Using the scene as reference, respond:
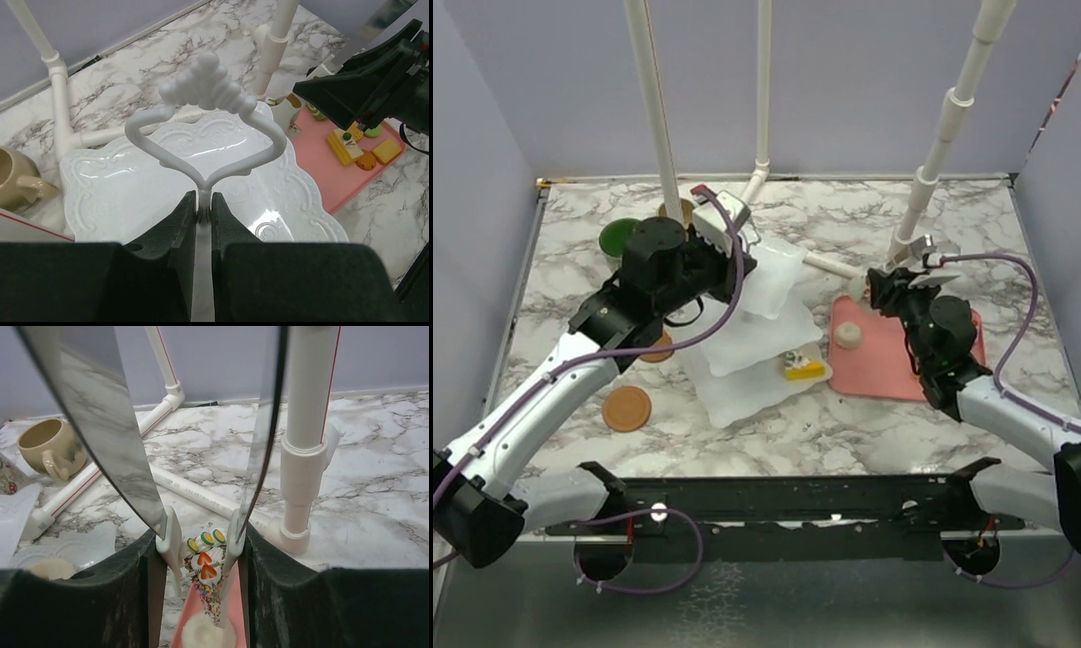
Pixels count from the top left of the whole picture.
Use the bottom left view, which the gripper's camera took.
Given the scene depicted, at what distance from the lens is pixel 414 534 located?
304mm

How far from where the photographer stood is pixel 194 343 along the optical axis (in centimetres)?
49.0

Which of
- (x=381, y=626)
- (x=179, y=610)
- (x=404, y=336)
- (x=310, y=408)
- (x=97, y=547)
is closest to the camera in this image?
(x=381, y=626)

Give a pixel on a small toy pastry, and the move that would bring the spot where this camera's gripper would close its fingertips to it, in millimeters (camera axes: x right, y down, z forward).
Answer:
(206,567), offset (1, 16, -32)

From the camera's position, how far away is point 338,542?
31.8 centimetres

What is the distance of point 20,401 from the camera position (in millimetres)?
696

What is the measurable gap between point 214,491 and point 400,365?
0.39 m

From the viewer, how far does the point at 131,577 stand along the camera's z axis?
0.07 metres

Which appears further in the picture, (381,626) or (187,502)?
(187,502)

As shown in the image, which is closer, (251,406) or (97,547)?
(97,547)

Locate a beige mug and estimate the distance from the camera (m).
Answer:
[50, 446], 0.440 m

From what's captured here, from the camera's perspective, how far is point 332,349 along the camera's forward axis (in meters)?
0.13

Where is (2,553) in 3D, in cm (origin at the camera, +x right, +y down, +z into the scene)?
(-20.5, 6.1, 24.9)

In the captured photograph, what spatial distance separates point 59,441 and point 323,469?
17.17 inches

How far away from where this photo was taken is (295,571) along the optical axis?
6.8 centimetres

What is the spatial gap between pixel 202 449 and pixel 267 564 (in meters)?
0.41

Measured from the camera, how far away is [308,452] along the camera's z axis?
18.4 centimetres

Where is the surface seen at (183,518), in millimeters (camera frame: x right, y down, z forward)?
(-48, 44, 388)

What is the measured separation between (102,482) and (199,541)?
1.353 ft
